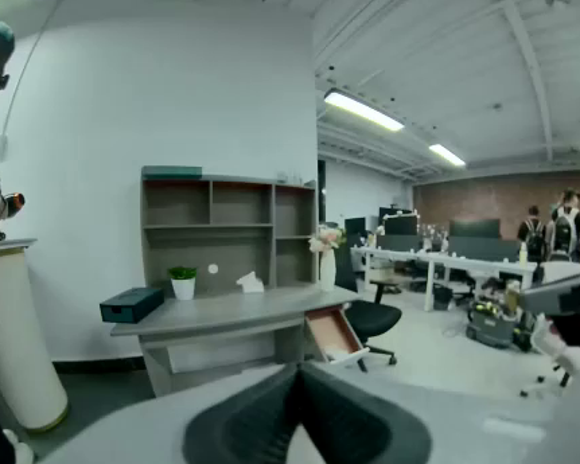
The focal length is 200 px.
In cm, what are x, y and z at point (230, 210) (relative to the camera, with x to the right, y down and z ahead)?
(-31.1, -11.8, 106.0)

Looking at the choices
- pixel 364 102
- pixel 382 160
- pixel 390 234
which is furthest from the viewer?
pixel 382 160

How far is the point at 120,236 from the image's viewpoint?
0.82m

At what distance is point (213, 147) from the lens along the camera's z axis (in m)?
1.02

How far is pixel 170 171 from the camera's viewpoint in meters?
0.78

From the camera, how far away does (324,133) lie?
3.22m

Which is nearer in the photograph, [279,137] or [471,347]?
[279,137]

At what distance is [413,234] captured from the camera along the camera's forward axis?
100.09 inches

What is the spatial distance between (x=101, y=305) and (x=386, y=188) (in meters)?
5.50

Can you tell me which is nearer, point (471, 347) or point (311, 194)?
point (311, 194)

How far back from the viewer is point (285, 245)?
1190mm

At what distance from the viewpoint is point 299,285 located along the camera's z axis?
3.570ft

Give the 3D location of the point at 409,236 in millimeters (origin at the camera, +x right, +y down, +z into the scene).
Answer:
(1644, 18, 2581)

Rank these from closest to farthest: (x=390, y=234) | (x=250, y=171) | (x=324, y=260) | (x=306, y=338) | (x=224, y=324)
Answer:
(x=224, y=324), (x=306, y=338), (x=324, y=260), (x=250, y=171), (x=390, y=234)

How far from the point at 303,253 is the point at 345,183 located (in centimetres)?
350.9

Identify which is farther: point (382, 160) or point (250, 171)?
point (382, 160)

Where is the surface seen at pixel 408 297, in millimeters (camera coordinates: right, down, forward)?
(1853, 980, 2786)

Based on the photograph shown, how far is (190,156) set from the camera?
3.193 ft

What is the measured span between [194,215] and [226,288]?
0.41 metres

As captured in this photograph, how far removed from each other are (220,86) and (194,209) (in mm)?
720

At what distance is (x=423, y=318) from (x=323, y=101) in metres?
2.98

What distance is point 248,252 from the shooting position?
3.594 ft

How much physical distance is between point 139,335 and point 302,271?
919 mm
